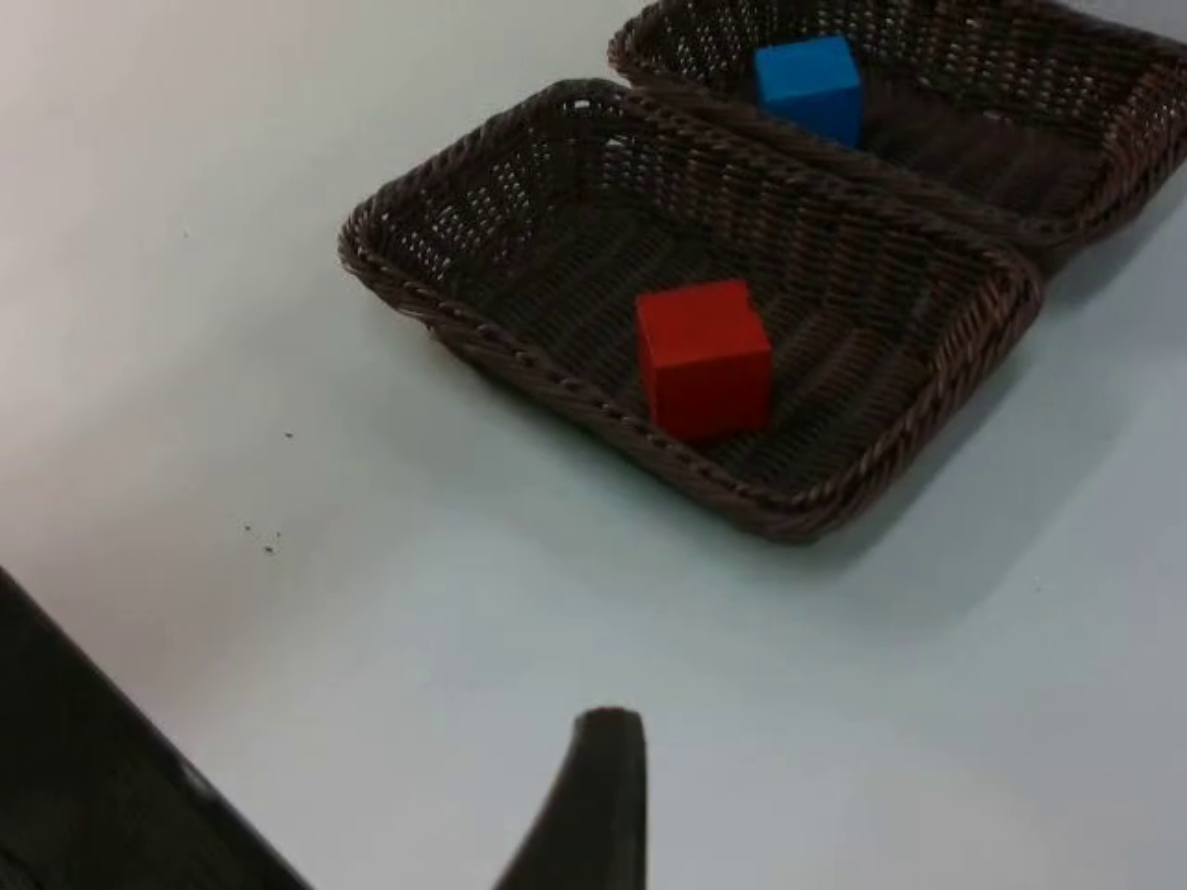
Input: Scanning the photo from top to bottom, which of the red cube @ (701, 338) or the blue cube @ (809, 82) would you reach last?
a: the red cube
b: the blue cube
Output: a
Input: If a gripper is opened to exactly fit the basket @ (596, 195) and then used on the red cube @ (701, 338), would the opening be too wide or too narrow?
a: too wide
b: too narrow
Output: a
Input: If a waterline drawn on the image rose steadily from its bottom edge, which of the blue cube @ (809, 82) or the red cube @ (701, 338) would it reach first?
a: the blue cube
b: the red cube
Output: b
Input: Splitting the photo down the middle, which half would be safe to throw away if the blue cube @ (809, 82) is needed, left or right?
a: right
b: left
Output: b
